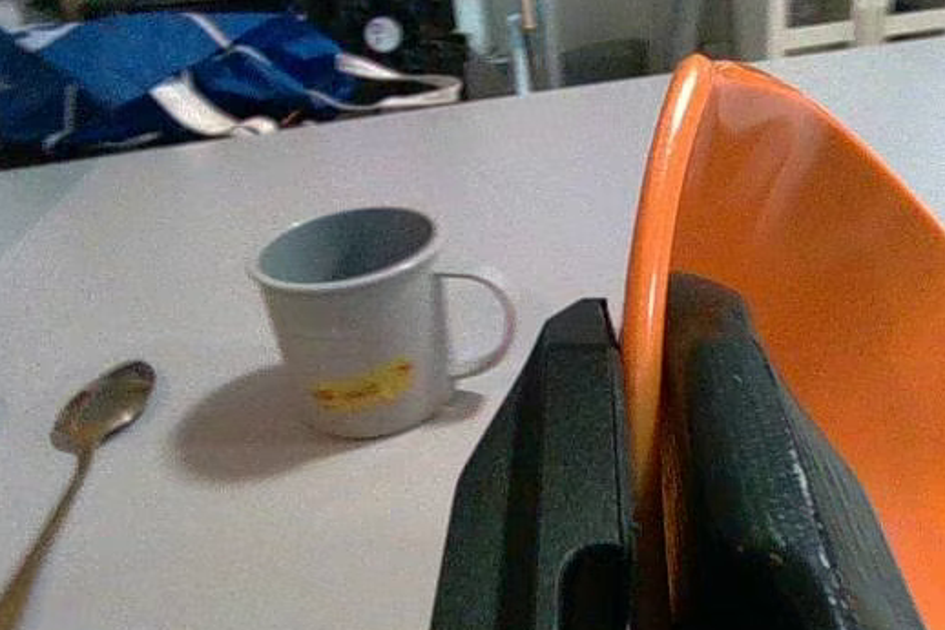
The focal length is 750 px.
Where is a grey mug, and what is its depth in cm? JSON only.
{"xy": [362, 316], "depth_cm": 28.7}
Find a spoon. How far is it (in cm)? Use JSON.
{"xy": [106, 406], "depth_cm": 33.8}
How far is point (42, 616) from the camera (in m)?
0.242
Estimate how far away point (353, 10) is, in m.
1.047
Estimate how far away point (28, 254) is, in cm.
52.2
